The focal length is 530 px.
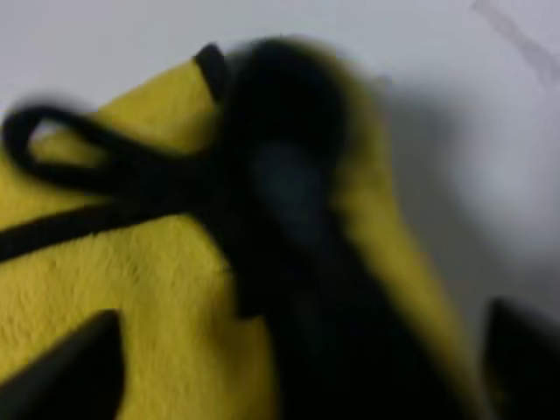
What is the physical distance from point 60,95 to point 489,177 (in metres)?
0.156

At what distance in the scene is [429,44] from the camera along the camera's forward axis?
7.49 inches

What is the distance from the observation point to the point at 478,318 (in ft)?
0.576

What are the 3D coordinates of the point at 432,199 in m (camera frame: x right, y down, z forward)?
(0.052, -0.003, 0.182)

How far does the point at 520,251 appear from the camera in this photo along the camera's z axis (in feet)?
0.583

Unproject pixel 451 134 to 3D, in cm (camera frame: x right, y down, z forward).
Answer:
(5.9, -2.5, 18.5)

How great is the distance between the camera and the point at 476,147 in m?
0.184

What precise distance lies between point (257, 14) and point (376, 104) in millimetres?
56

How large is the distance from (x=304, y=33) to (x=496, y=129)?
7.6 cm

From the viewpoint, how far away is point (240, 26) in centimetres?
19.7

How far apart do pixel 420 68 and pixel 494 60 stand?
0.026 m

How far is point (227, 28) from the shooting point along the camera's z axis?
0.197m

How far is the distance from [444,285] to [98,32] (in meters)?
0.155

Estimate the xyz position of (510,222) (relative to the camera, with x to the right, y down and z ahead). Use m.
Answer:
(0.077, 0.005, 0.179)

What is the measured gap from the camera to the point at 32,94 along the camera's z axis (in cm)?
20.0

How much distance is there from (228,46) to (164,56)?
0.024 metres

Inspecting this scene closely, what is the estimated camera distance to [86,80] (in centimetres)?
20.0

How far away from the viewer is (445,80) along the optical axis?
188 millimetres
